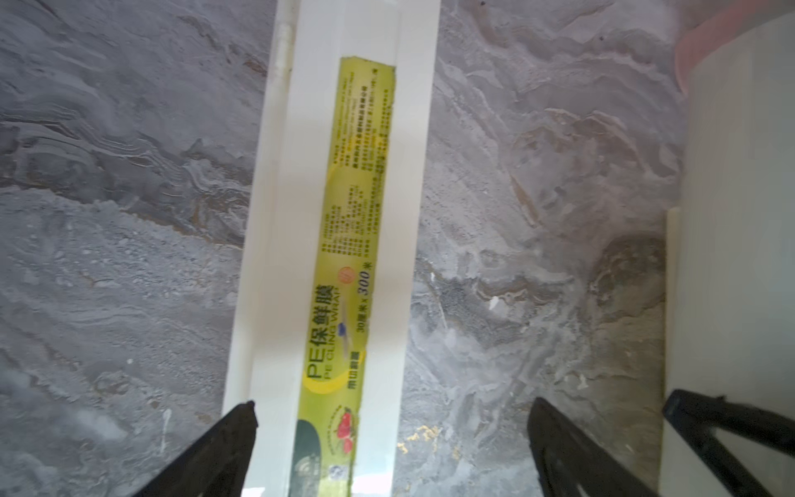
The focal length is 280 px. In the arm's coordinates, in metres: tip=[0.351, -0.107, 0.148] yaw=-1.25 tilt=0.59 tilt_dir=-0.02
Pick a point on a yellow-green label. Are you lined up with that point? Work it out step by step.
Yellow-green label: pixel (327, 430)
Where the gripper would land: (371, 370)
Offset right in the picture ≈ -0.021 m
Offset up in the picture ≈ -0.025 m
Picture right, in the arm's axes = (cos(yaw), sin(yaw)) = (cos(-1.25), sin(-1.25)) = (0.315, -0.949)
Picture up, in the arm's axes = (-sin(yaw), cos(yaw)) = (0.949, 0.315)
Move = offset right * picture right + offset up * picture up = -0.021 * (0.315, -0.949) + (-0.025) * (0.949, 0.315) = (-0.030, 0.012) m
Goal = tip + move = (0.351, -0.107) + (-0.030, 0.012) = (0.321, -0.095) m
Distance to move = sqrt((-0.030)^2 + 0.012^2) = 0.032 m
Lined up (within 0.02 m)? 0.032 >= 0.02, so no
